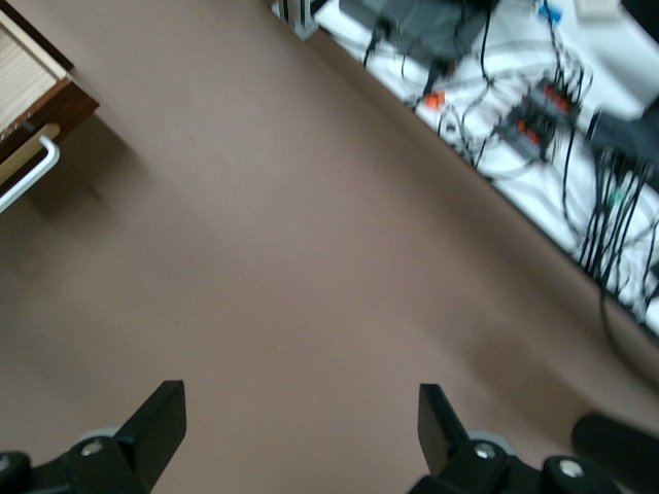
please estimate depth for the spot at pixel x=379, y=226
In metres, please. 0.681 metres.
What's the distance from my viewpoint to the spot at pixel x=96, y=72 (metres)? 0.676 metres.
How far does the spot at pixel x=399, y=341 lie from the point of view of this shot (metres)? 0.662 metres.
